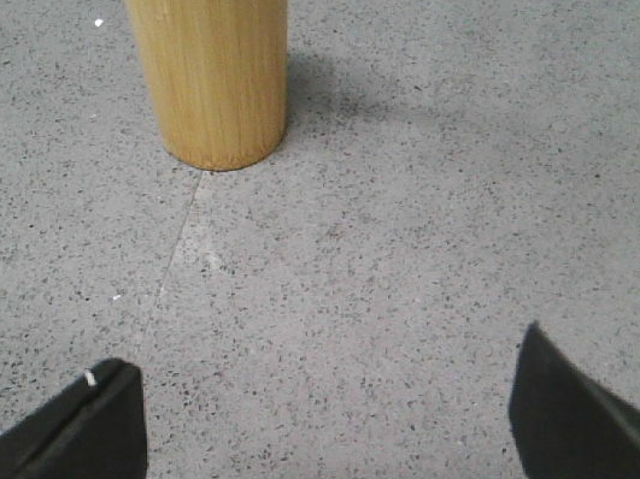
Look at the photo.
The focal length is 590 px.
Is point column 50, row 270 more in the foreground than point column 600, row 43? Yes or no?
yes
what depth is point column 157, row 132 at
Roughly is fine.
about 37 centimetres
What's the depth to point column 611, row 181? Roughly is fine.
about 37 centimetres
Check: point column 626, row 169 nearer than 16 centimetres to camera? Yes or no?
no
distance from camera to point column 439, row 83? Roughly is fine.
about 41 centimetres
